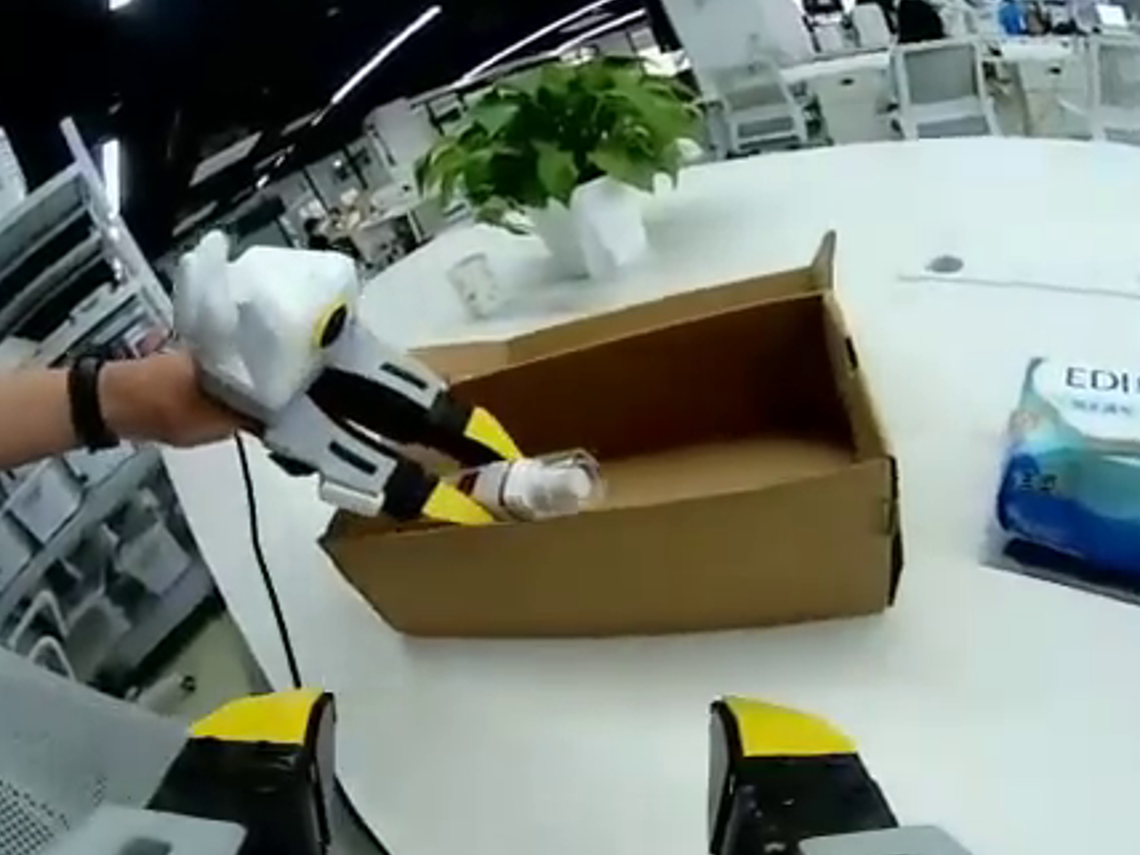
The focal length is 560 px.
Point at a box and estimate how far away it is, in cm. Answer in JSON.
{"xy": [720, 400], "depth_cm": 34.4}
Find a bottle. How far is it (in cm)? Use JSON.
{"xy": [555, 486], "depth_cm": 25.9}
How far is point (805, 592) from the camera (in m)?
0.22
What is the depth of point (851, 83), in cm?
213.5
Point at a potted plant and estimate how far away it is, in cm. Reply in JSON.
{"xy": [560, 142], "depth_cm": 61.2}
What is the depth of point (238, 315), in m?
0.21
